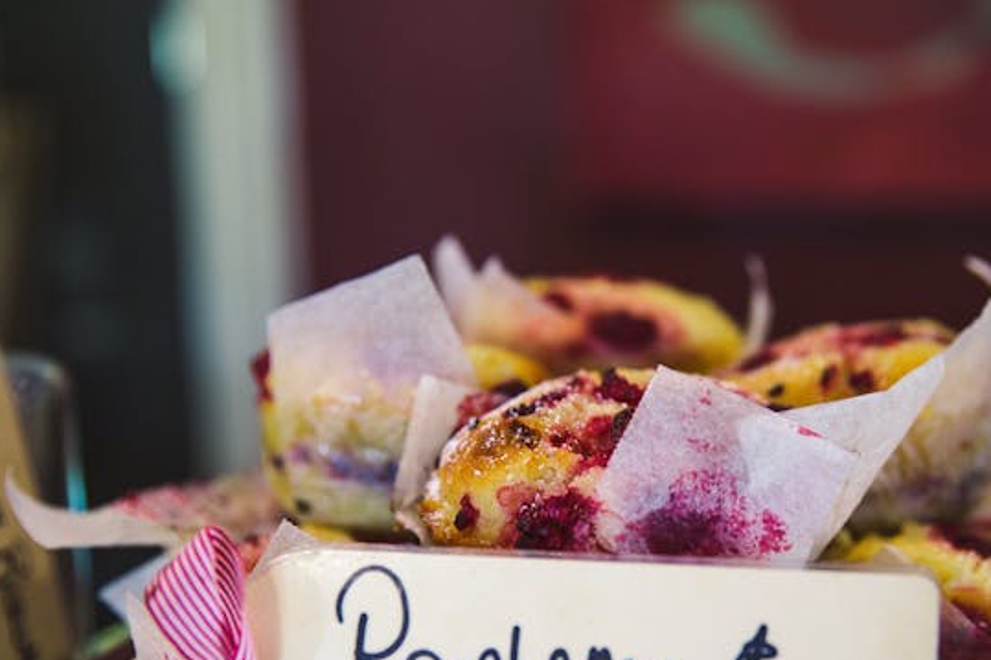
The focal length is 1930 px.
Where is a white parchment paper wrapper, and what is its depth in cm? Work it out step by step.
Location: (355, 388)
Opposite edges: (309, 519), (407, 258)
Apparent size = √((407 - 309)² + (519 - 258)²) = 279 px
Actual size ≈ 6.7 cm
Depth = focal length · actual size / apparent size = 1930 · 6.7 / 279 = 46.3 cm
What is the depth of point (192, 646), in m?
0.388
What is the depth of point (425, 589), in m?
0.382
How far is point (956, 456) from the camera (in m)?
0.486
